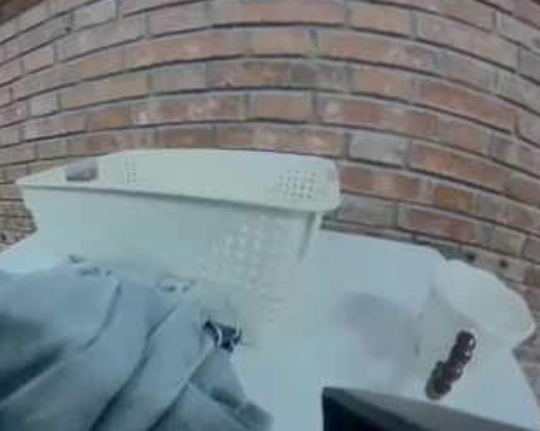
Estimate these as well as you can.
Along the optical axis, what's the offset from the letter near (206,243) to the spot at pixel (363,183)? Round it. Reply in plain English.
The camera can't see the letter from here.
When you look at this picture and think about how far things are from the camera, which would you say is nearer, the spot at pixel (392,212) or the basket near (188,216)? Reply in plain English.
The basket near (188,216) is nearer the lens.
